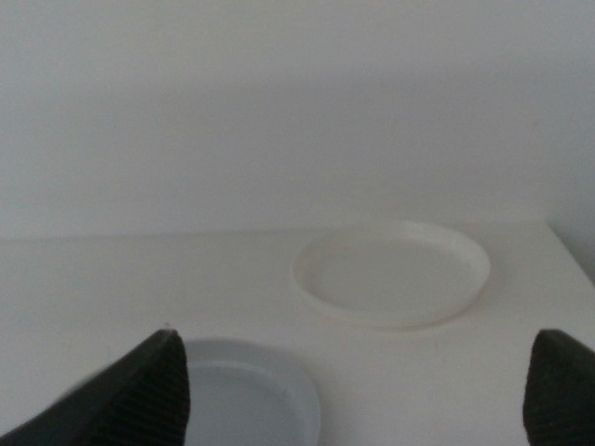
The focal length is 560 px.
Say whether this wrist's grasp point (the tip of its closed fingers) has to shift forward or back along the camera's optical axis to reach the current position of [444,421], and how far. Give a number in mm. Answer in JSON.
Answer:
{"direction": "forward", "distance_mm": 242}

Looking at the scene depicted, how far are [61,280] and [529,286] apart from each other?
18.02 inches

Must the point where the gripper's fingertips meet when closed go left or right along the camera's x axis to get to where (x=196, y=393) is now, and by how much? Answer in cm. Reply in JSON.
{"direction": "left", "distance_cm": 8.4}

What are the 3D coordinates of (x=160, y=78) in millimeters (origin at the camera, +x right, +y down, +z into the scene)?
(-143, -151, 593)

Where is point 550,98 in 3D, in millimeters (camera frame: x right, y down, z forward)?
(263, -130, 576)

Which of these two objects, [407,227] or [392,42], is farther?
[407,227]

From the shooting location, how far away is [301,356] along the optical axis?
17.12 inches

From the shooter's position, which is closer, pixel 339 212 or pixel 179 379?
pixel 179 379

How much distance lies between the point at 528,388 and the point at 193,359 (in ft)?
1.163

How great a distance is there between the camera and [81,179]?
2.119 feet

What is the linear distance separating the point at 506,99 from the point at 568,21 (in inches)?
3.59

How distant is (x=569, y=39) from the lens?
1.807 ft

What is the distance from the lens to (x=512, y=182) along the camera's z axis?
616 millimetres

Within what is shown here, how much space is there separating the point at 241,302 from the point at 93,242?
240mm

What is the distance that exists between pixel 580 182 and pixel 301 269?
326 millimetres

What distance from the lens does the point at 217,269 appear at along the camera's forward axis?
0.579m

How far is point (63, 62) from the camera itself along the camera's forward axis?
59.2 cm

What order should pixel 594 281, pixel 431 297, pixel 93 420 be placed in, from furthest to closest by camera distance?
pixel 594 281 → pixel 431 297 → pixel 93 420

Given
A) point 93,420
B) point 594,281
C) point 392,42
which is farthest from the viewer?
point 594,281

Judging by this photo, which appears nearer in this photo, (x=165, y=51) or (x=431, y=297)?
(x=431, y=297)

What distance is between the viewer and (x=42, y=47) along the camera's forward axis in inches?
23.10

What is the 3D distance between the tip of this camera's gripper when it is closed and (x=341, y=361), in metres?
0.317

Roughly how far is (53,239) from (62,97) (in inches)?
6.78

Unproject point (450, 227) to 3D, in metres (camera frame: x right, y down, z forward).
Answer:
(0.175, 0.005, 0.633)

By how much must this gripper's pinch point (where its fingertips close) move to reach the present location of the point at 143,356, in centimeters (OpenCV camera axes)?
(-4.0, -0.9, -1.6)

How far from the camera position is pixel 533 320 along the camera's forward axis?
45.7 cm

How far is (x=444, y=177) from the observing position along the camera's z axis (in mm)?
619
